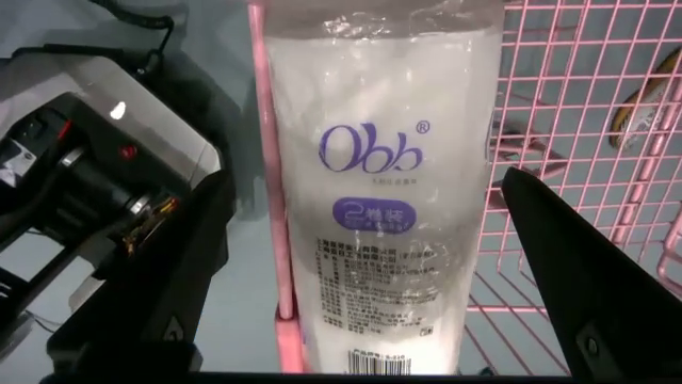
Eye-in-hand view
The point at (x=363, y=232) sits 11.7 cm from the camera.
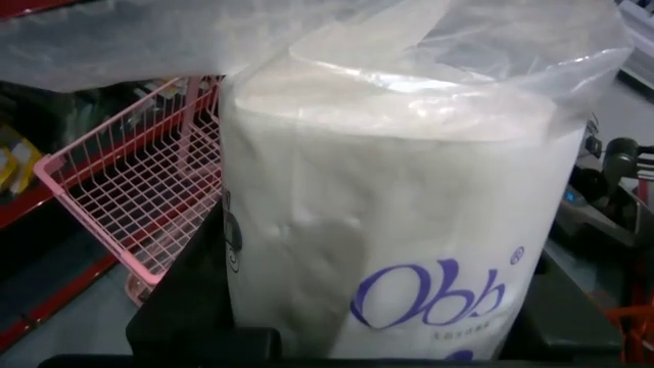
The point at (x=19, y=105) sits 77.3 cm from the camera.
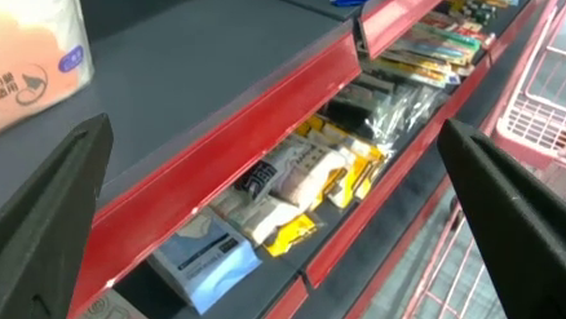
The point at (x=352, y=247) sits 111.6 cm from the camera.
